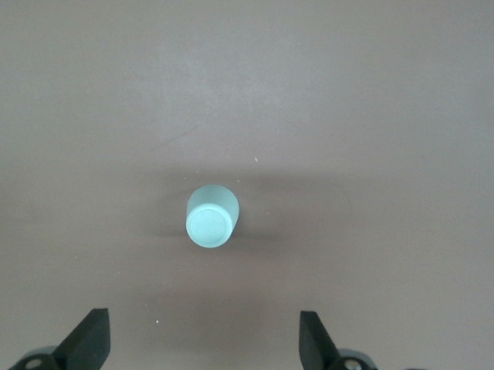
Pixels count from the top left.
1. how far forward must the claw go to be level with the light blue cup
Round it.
23 cm.
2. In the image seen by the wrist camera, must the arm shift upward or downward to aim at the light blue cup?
Up.
